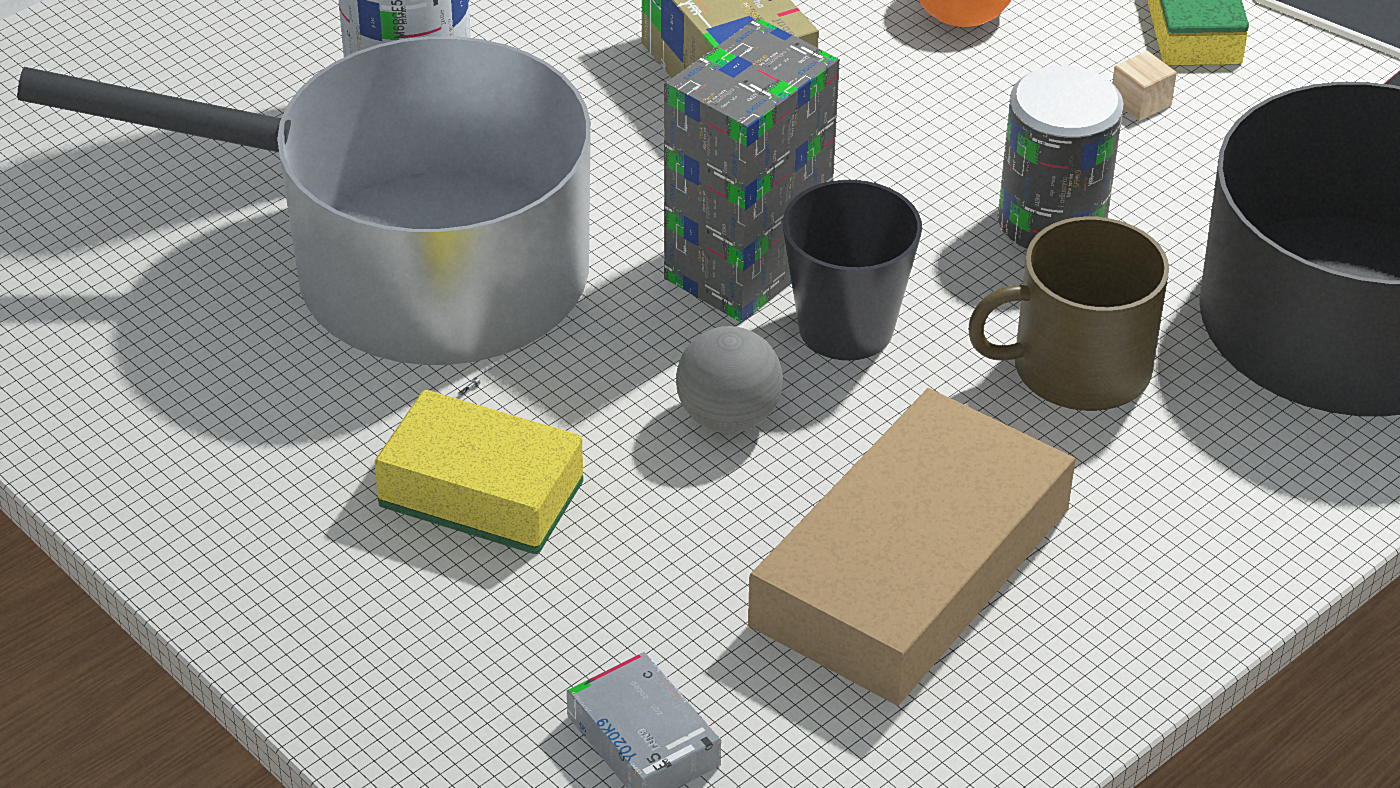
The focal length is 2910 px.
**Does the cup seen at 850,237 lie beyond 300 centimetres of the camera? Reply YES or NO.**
NO

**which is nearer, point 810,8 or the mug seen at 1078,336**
the mug seen at 1078,336

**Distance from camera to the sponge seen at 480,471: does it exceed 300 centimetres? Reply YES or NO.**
NO

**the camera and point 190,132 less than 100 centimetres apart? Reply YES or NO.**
NO

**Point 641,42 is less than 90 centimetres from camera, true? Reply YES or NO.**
NO

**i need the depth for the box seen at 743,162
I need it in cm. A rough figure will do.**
181 centimetres

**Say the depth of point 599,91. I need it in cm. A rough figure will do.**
208 centimetres

